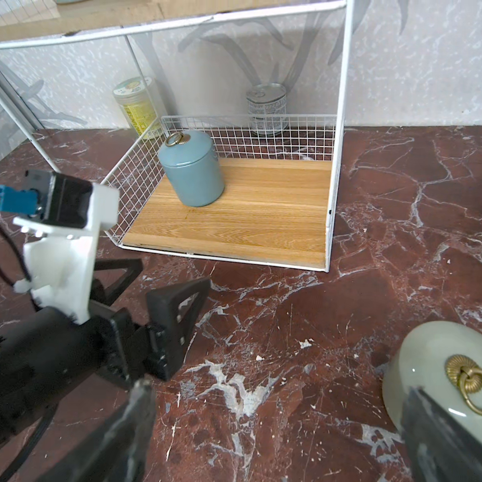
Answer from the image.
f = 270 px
Along where the gripper points, the separation between its tips and the small blue canister near 188,156 is 0.30 m.
Getting the TCP in line with the small blue canister near 188,156 takes 0.12 m to the left and 0.02 m up.
